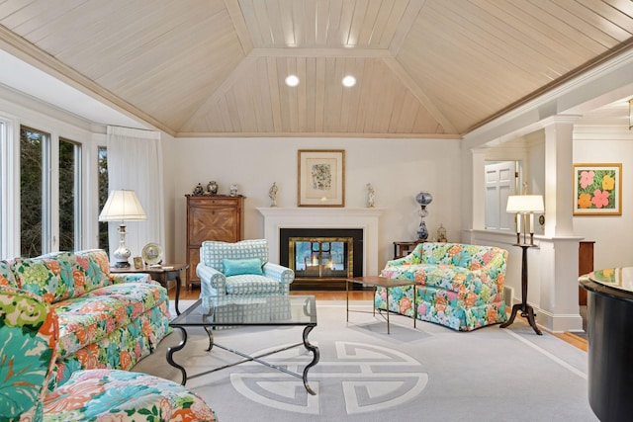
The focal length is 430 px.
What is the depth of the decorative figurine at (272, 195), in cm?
695.7
